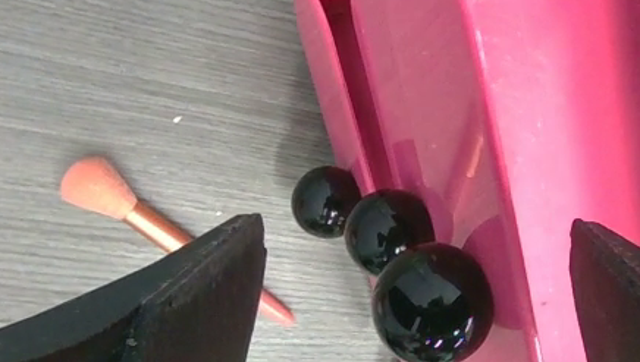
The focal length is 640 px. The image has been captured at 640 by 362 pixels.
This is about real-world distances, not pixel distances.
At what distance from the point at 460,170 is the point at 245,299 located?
5.7 centimetres

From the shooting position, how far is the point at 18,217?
11.00 inches

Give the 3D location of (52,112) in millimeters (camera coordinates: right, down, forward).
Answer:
(-105, -28, 274)

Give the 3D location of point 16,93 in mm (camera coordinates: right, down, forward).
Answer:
(-117, -35, 270)

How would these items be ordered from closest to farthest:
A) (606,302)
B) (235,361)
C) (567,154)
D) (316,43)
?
(606,302), (235,361), (567,154), (316,43)

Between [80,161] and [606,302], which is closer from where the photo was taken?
[606,302]

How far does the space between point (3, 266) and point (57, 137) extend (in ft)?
0.187

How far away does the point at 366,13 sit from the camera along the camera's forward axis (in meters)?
0.201

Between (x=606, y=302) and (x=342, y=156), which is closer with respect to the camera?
(x=606, y=302)

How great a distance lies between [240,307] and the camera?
5.40 inches

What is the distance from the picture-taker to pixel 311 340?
12.52 inches

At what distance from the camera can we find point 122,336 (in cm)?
8.8

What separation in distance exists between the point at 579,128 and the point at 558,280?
4.7 centimetres

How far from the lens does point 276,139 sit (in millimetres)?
294

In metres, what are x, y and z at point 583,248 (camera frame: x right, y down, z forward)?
(0.057, 0.015, 0.131)

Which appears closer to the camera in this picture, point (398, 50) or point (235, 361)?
point (235, 361)

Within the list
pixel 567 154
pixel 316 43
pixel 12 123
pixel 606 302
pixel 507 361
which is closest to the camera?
pixel 606 302

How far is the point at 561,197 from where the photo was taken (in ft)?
0.591

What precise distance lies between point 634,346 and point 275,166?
0.700 ft

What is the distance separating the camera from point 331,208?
0.858 ft

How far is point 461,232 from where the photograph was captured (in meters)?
0.159

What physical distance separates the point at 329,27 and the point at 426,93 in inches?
3.78

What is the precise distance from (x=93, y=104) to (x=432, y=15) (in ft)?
0.599
